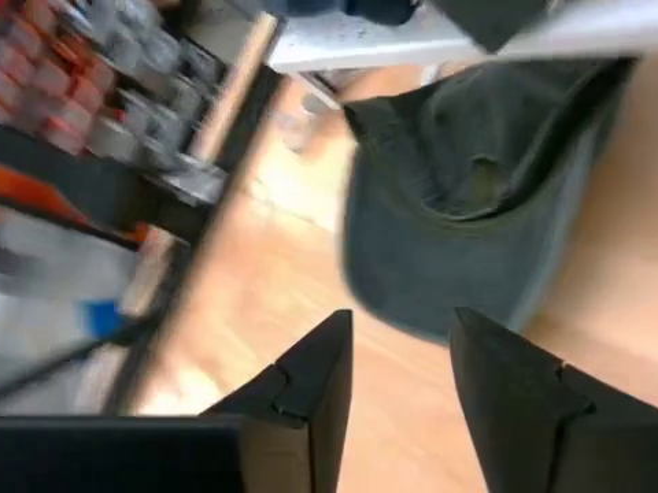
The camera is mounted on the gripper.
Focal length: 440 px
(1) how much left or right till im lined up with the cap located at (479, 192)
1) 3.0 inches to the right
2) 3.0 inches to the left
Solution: 1) 3.0 inches to the right
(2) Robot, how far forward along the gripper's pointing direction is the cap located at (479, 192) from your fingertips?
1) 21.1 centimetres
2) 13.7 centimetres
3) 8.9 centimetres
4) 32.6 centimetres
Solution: 1) 21.1 centimetres
